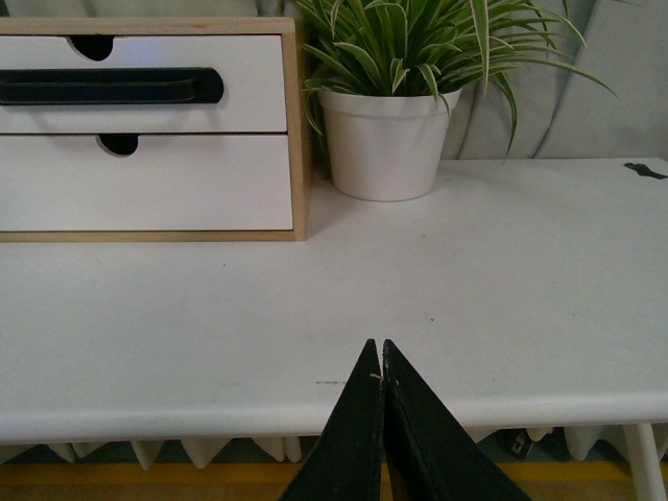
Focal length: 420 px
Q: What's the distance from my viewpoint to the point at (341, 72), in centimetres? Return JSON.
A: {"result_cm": 46.6}
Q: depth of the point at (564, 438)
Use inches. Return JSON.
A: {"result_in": 37.1}
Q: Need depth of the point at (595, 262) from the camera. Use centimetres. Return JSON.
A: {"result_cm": 41.3}
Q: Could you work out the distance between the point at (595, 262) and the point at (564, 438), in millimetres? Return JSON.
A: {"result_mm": 723}
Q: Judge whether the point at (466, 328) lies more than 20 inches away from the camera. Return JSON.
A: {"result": false}
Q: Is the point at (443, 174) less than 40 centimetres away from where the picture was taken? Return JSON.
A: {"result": false}
